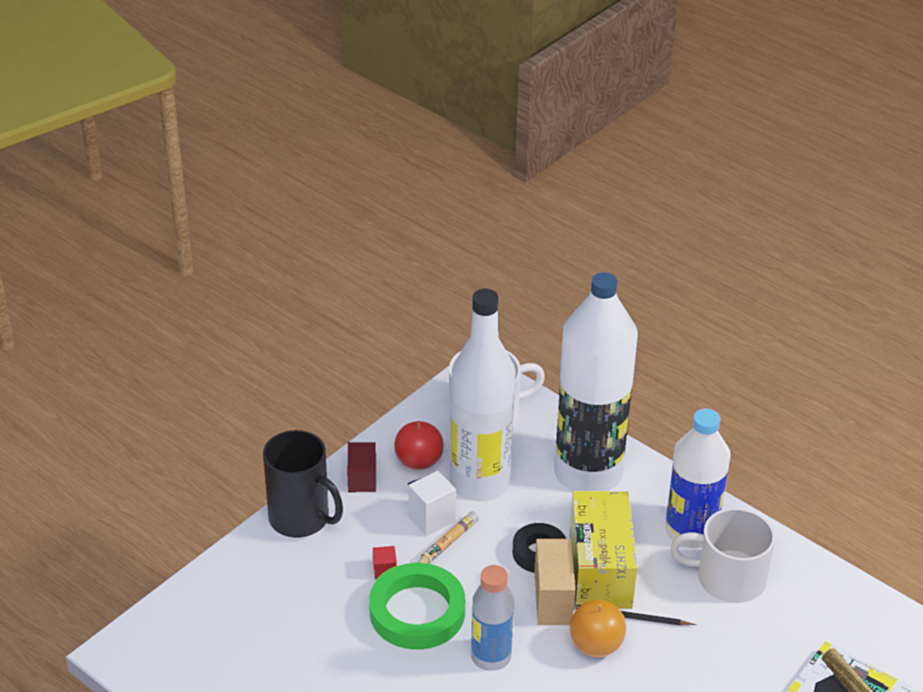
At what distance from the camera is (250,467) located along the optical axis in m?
3.165

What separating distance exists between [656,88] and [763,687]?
2.208 m

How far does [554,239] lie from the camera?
365.7 centimetres

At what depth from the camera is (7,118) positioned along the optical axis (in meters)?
3.144

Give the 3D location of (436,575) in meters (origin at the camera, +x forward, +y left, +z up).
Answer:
(2.150, 0.029, -0.270)

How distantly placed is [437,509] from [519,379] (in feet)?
0.743

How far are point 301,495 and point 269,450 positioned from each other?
2.72 inches

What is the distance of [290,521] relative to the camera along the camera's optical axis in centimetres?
220.5

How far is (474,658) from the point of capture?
6.812 ft

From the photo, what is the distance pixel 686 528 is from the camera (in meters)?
2.200

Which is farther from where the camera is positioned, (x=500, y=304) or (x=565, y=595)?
(x=500, y=304)

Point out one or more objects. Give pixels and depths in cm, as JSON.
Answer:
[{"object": "bottle", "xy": [492, 620], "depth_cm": 201.7}]

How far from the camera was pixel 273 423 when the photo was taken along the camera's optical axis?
127.81 inches

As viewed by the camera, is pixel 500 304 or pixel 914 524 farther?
pixel 500 304

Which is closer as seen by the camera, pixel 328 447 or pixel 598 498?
pixel 598 498

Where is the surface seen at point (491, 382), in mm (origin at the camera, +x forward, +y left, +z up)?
(2149, -36, -43)

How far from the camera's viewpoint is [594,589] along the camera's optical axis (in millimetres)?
2122

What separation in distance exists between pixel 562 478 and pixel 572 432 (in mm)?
88
